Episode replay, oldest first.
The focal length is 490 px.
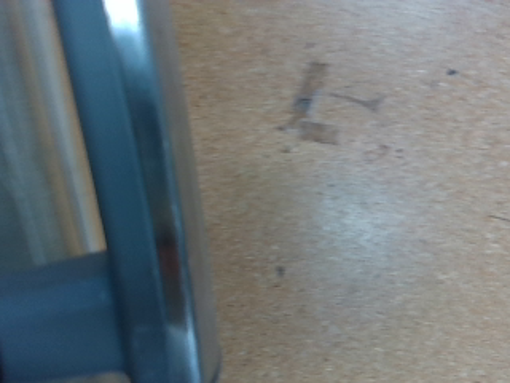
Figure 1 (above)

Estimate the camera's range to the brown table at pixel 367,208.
Looks like 28.9 cm.

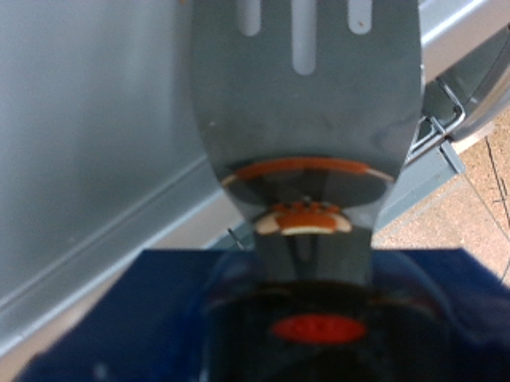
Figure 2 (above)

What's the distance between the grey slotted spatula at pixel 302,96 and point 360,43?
roughly 1.5 cm

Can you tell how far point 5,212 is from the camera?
Estimated at 12.1 cm.

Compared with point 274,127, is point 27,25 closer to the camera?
No.

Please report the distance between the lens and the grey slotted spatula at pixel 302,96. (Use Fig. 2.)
Its depth is about 9.2 cm.

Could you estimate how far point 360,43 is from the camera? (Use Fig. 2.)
9.2 cm or so.

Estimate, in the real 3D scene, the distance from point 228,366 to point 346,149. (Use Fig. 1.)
Around 16.2 cm, point to point.

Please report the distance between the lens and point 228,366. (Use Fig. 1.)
Close to 32.2 cm.

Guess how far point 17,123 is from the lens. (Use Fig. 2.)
That's 12.2 cm.

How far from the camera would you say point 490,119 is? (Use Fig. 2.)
I'd estimate 25.8 cm.

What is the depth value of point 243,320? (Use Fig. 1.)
It's 31.4 cm away.

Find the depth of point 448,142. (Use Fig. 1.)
I'd say 27.6 cm.

